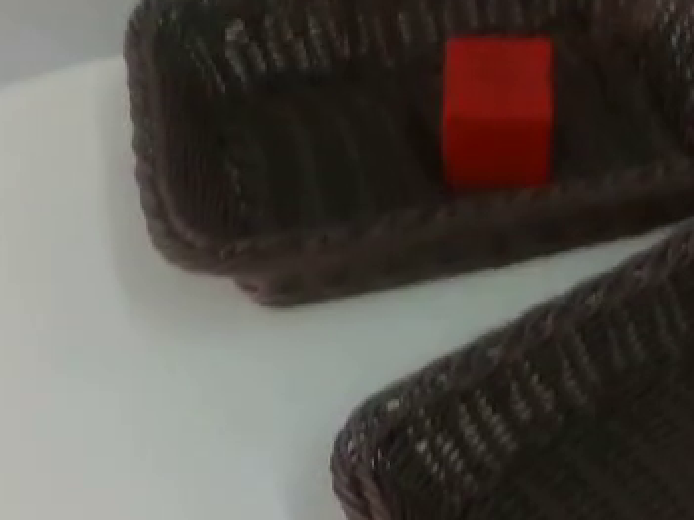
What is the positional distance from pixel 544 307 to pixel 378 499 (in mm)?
106

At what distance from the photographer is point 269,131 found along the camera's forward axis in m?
0.623

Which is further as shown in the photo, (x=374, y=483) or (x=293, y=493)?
(x=293, y=493)

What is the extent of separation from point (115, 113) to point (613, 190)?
29.0 centimetres

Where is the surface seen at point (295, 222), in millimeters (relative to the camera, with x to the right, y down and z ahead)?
(-24, -18, 582)

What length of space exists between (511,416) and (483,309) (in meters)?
0.085

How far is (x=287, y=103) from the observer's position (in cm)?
63.5

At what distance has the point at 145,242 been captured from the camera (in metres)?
0.607

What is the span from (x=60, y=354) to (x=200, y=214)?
3.82 inches

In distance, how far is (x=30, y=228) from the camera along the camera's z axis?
0.620 meters

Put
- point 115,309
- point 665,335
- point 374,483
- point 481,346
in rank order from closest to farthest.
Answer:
point 374,483 → point 481,346 → point 665,335 → point 115,309

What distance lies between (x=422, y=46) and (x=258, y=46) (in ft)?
0.280

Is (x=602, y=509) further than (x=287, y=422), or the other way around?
(x=287, y=422)

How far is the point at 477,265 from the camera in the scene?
0.560 metres

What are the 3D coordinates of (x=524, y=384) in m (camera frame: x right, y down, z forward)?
(0.071, 0.050, 0.478)

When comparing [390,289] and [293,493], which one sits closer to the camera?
[293,493]

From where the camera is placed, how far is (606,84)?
0.622 metres

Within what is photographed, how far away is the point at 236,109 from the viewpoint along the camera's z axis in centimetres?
63.5

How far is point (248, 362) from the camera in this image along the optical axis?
55.3cm

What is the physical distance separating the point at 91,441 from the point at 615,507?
0.747ft

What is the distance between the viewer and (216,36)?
0.625 meters

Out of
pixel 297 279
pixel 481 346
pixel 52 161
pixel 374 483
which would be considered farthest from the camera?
pixel 52 161

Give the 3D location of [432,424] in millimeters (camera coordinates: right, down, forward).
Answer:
(33, 63, 465)
